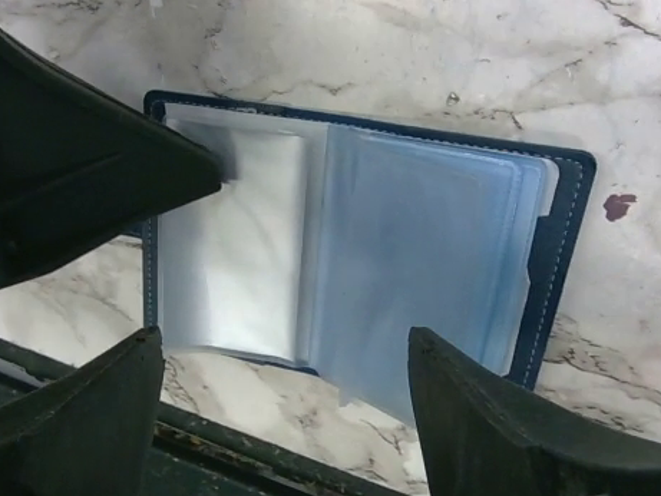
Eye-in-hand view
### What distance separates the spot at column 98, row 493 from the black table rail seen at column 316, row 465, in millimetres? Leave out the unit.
164

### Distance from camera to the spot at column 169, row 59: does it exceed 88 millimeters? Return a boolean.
True

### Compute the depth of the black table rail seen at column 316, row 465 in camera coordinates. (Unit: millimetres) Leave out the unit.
250

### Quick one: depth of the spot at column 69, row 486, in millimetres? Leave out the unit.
86

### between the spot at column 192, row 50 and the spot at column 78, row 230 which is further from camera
spot at column 192, row 50

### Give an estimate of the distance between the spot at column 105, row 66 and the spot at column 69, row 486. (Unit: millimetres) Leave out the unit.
175

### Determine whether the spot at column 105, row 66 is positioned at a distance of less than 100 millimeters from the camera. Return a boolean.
False

